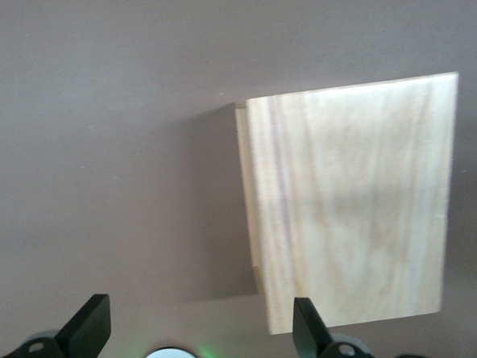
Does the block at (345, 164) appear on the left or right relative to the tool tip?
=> right
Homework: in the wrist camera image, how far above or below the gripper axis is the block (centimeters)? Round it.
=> up: 8 cm
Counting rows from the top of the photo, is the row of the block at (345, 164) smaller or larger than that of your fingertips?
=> smaller
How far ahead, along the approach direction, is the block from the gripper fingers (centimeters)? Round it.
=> roughly 25 cm
